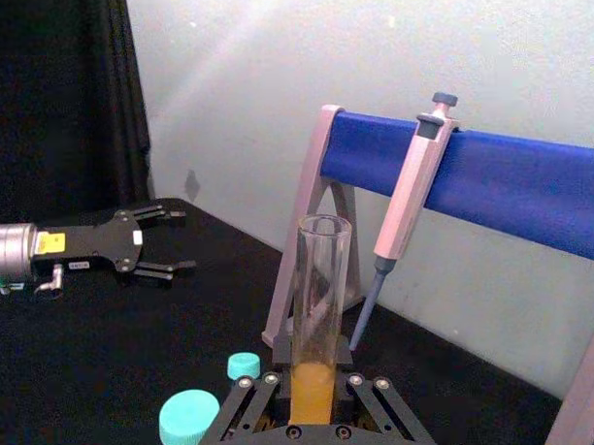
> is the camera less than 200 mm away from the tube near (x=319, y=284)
yes
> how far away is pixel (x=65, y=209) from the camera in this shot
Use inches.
36.3 in
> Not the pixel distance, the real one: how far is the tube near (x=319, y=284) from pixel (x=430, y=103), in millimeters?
372 mm
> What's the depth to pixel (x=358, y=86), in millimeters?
490 mm
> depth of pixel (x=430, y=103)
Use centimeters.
42.7 cm
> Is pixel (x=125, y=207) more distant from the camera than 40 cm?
yes
